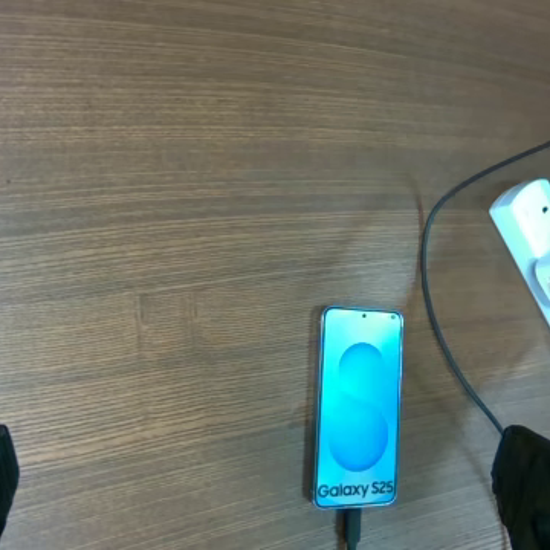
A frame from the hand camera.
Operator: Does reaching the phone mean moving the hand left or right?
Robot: right
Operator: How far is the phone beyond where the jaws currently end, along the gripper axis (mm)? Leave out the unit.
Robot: 223
